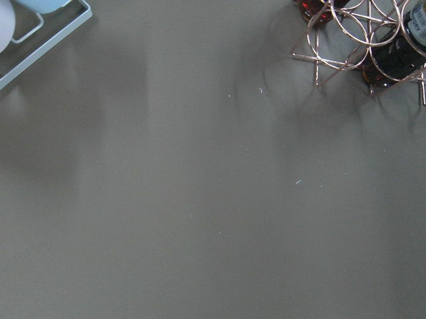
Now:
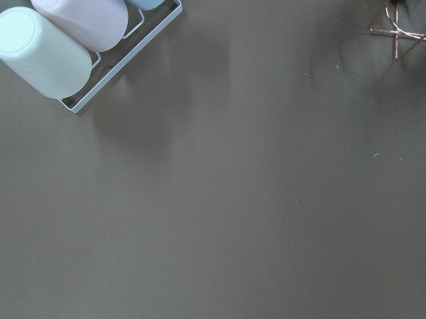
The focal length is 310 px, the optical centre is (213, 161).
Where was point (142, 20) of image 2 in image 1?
[40, 23]
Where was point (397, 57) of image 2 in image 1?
[317, 83]
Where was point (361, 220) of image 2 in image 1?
[284, 251]
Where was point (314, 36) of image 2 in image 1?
[238, 57]
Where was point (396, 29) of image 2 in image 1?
[316, 56]
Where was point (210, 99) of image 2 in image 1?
[124, 119]
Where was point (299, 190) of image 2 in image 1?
[222, 221]
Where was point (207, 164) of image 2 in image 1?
[119, 195]
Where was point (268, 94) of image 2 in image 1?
[190, 115]
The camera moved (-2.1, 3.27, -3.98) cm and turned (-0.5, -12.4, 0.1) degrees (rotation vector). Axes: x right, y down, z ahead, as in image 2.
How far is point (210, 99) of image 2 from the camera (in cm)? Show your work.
Same point in image 1: (124, 119)
Lens distortion: small
Without the rotation = (124, 119) rotated by (0.5, 12.4, -0.1) degrees = (193, 118)
Parallax in y = 118 - 99 = 19 px
Pixels from centre = 118 - 161 = -43 px
Depth = (focal length × move down - pixels from centre × move ahead) / parallax = (310 × 3.27 - (-43) × (-3.98)) / 19 = (1013.7 - 171.14) / 19 = 842.56 / 19 = 44.3 cm
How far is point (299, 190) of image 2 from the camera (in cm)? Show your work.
Same point in image 1: (222, 221)
Lens distortion: small
Without the rotation = (222, 221) rotated by (0.5, 12.4, -0.1) degrees = (291, 220)
Parallax in y = 220 - 190 = 30 px
Pixels from centre = 220 - 161 = 59 px
Depth = (focal length × move down - pixels from centre × move ahead) / parallax = (310 × 3.27 - 59 × (-3.98)) / 30 = (1013.7 - (-234.82)) / 30 = 1248.52 / 30 = 41.6 cm
